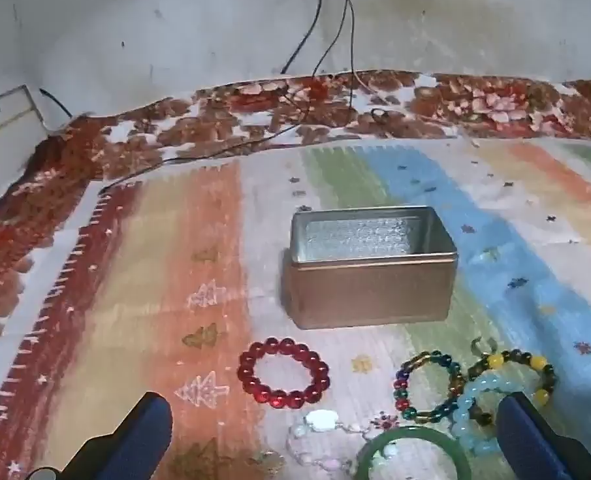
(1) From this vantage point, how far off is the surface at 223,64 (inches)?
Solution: Approximately 43.0 inches.
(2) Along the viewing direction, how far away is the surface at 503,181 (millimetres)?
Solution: Approximately 608 millimetres.
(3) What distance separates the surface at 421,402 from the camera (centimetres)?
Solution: Approximately 27.6 centimetres.
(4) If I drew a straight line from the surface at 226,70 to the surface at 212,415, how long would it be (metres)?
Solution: Approximately 1.051 metres.
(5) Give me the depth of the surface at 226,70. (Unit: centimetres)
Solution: Approximately 110.2 centimetres.
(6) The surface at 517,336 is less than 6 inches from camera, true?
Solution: No.
